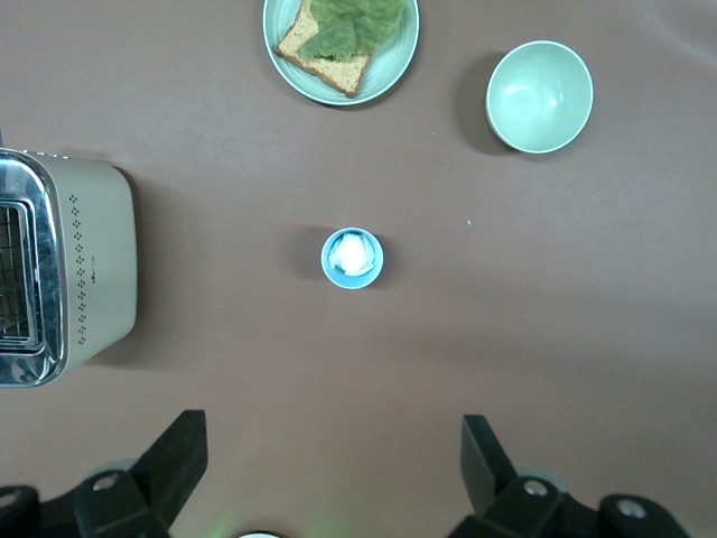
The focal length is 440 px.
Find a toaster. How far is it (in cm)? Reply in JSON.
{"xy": [68, 240], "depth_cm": 45.5}
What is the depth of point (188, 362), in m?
0.646
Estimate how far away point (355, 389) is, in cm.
65.9
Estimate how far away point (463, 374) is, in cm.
65.8
